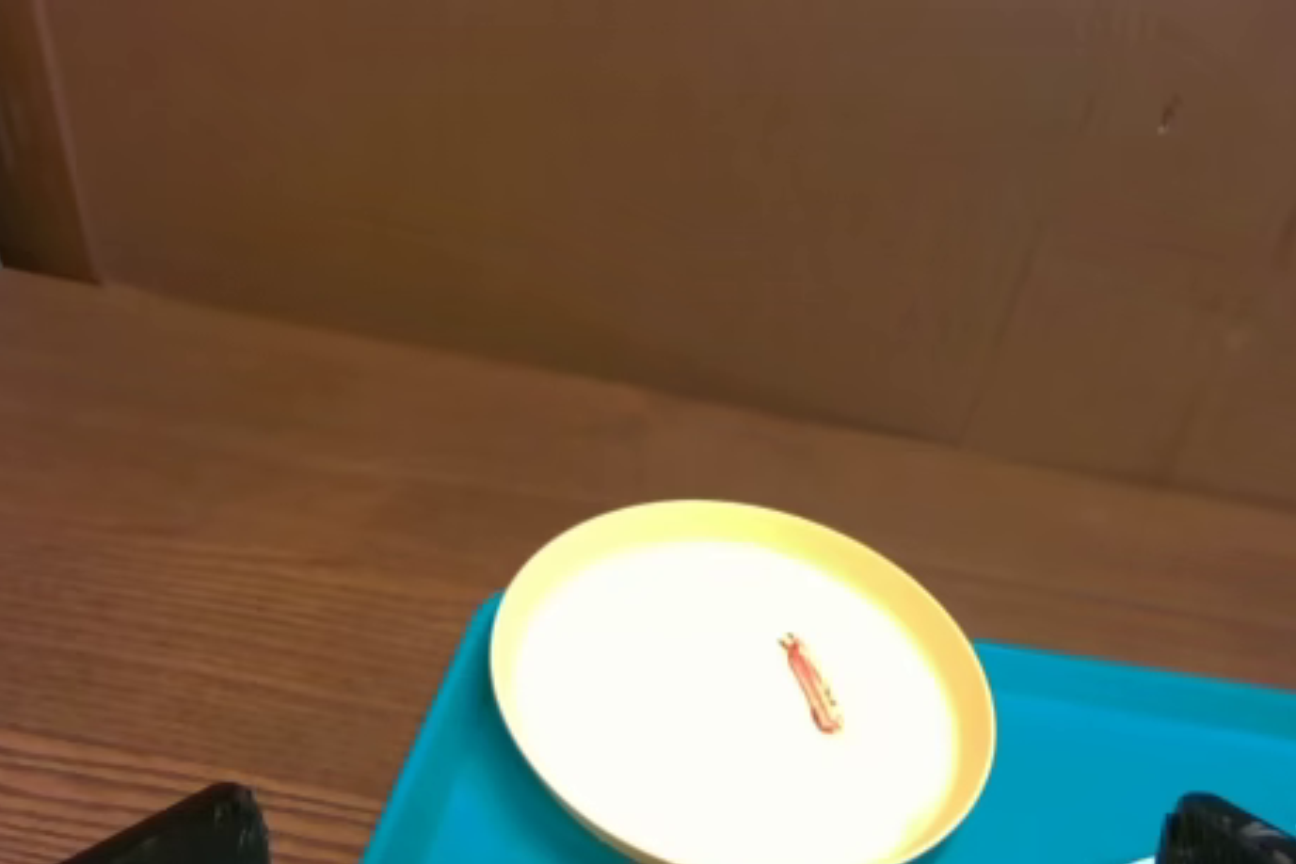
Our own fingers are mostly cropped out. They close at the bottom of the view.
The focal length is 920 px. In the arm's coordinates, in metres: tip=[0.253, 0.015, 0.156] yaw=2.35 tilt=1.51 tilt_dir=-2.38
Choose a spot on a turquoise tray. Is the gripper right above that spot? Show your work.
Turquoise tray: at (1119, 735)
Going straight down, the gripper lands: below the image
Gap right in the image ≈ 0.204 m
Gap up in the image ≈ 0.218 m
Image right, in the arm's axes = (cos(yaw), sin(yaw)) = (cos(2.35), sin(2.35)) = (-0.703, 0.711)
Image up, in the arm's axes = (-sin(yaw), cos(yaw)) = (-0.711, -0.703)
Move = gap right · image right + gap up · image up = 0.204 · (-0.703, 0.711) + 0.218 · (-0.711, -0.703) = (-0.298, -0.008) m
New position = tip + move = (0.253, 0.015) + (-0.298, -0.008) = (-0.045, 0.007) m
Distance to move = √((-0.298)² + (-0.008)²) = 0.298 m
Lined up (within 0.02 m)? 0.298 ≥ 0.02, so no
